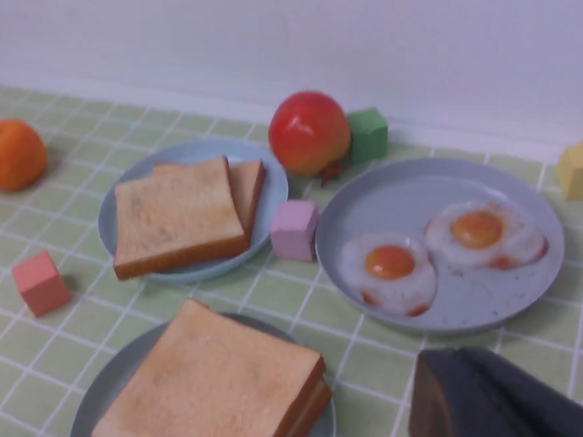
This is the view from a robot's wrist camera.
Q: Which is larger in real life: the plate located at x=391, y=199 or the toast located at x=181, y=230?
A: The plate
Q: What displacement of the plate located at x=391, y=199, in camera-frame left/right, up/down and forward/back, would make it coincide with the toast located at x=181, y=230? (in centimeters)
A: Left: 18.9 cm, down: 2.9 cm, back: 1.9 cm
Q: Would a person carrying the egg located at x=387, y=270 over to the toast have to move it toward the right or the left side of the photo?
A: Left
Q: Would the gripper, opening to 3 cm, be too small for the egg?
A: Yes
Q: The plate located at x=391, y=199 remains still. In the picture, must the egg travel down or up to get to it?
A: Up
